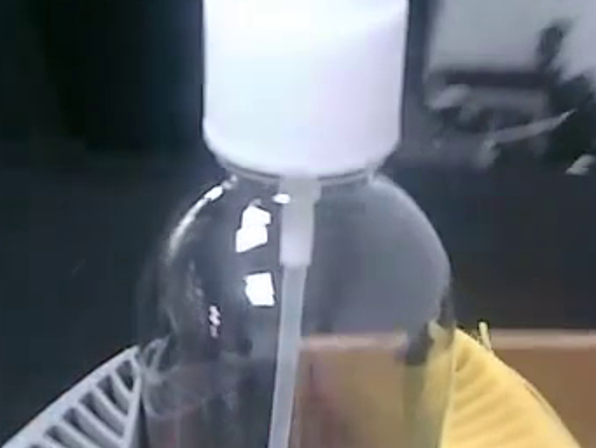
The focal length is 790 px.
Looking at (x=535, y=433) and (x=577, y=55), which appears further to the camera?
(x=577, y=55)

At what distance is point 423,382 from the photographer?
100 millimetres

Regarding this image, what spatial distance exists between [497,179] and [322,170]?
0.356 metres

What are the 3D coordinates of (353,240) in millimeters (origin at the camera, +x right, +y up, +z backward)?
(7, -2, -94)

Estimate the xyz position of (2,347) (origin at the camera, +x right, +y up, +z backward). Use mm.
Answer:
(-118, -49, -318)

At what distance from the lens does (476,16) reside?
174.1 centimetres

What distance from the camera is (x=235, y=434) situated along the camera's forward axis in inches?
3.85

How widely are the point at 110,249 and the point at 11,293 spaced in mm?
47

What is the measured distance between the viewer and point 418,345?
98mm

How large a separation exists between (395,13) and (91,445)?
6.3cm

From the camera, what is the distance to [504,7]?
171.0 cm

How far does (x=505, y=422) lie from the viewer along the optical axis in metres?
0.102

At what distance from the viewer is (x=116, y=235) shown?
37.1 centimetres

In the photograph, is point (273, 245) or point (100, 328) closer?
point (273, 245)

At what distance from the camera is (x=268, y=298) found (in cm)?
9.3

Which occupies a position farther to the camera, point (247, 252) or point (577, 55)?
point (577, 55)
